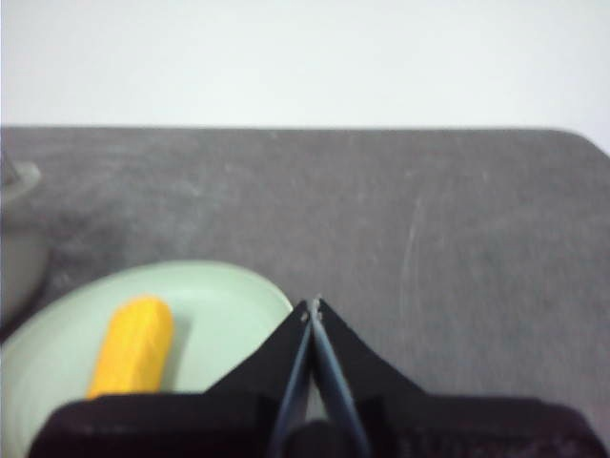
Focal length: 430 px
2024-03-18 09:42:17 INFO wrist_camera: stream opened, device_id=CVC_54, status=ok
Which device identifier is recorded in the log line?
CVC_54
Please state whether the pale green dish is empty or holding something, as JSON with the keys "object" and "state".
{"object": "pale green dish", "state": "holding something"}
From where the camera is, is the spot at (204,50) the more distant one compared to the spot at (91,294)? (yes/no)
Yes
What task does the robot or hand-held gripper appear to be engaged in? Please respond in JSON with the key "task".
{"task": "manipulating a yellow object and a pale green dish on a dark surface"}
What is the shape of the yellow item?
Elongated with a rounded end
How far into the scene is the spot at (475,38), counting from the camera? In mm, please. Digits only.
691
The spot at (372,407) nearer to the lens than the spot at (335,115)? (yes/no)
Yes
From the camera's point of view, which is nearer: the corn seen at (136,344) or the spot at (181,45)?
corn seen at (136,344)
